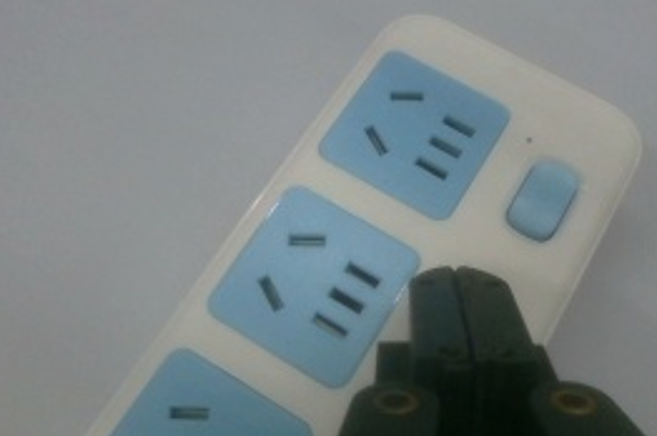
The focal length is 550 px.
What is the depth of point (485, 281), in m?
0.107
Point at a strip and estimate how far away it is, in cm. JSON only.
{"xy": [374, 281], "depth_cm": 11.8}
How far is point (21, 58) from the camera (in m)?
0.165
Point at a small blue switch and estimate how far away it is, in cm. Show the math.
Position in the image: (542, 199)
Edge pixels: (520, 186), (566, 211)
Size in pixels = sqrt((566 - 520)^2 + (211 - 186)^2) = 52 px
True size ≈ 1.2 cm
Depth = focal length * true size / size in pixels = 550 * 1.2 / 52 = 12.7 cm
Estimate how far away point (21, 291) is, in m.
0.145
